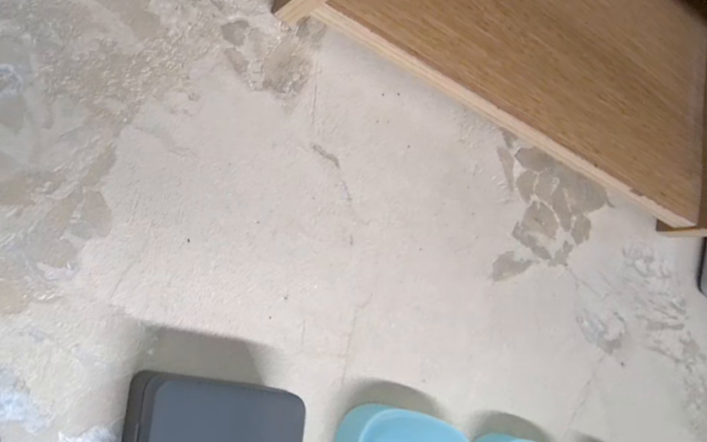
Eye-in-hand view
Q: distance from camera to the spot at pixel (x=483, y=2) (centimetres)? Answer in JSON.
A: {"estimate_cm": 33.4}
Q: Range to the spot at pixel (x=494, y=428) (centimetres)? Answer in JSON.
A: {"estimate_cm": 34.1}
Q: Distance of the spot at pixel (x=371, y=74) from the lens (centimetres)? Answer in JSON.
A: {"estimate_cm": 31.0}
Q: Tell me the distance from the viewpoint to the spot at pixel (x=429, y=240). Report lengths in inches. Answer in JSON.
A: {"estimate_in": 12.8}
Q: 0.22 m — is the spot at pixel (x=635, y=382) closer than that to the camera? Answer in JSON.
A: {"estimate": false}
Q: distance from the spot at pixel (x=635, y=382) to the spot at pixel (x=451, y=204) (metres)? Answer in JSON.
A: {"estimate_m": 0.178}
